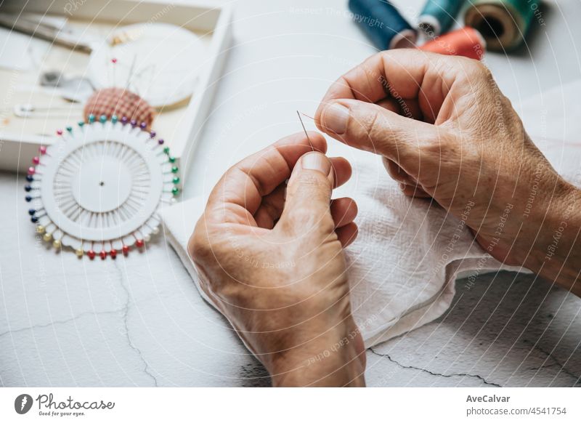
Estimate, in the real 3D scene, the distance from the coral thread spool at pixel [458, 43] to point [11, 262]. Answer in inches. My estimate is 11.9 inches.
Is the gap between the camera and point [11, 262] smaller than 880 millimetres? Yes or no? Yes
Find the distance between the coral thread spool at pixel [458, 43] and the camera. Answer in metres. 0.507 metres or so.
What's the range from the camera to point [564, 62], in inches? 20.8 inches from the camera.
